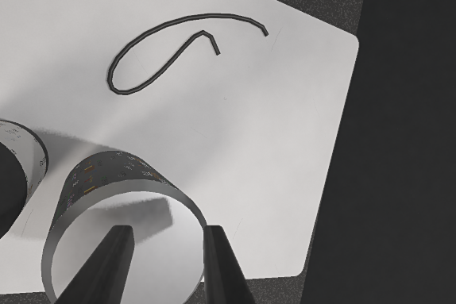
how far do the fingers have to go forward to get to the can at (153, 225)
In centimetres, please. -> ~1.5 centimetres.
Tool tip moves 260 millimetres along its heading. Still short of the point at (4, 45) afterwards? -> No.
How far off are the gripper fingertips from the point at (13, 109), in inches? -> ~6.0 inches.
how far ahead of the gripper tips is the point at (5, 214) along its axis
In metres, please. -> ~0.008 metres.
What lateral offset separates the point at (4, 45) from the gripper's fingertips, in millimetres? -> Left: 110 millimetres.
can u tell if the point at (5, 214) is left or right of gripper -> Left.
